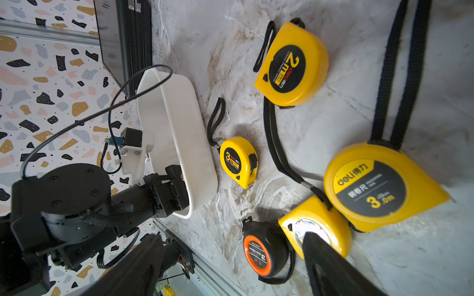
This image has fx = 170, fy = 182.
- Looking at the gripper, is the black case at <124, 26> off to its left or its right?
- Left
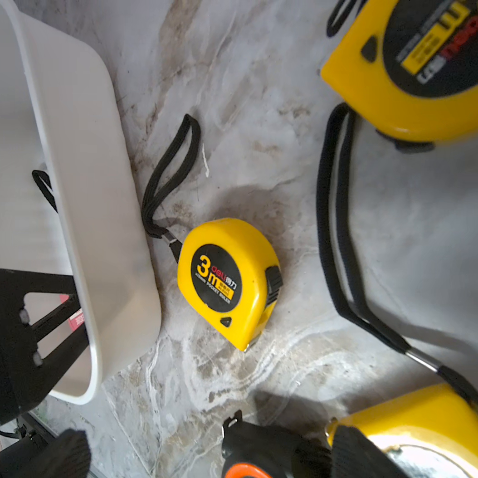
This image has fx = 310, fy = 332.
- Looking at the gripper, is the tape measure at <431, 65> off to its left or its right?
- Right
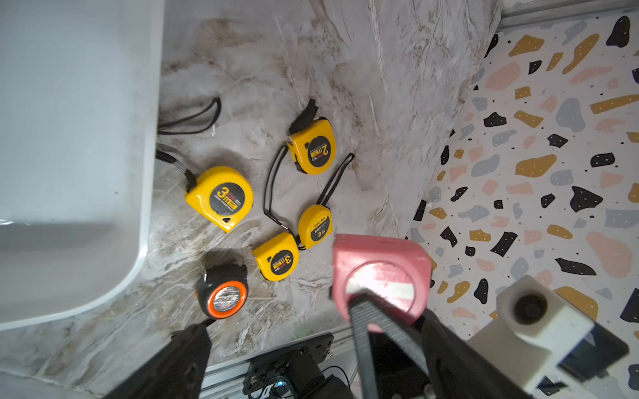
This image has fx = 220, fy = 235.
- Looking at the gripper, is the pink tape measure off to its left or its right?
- Right
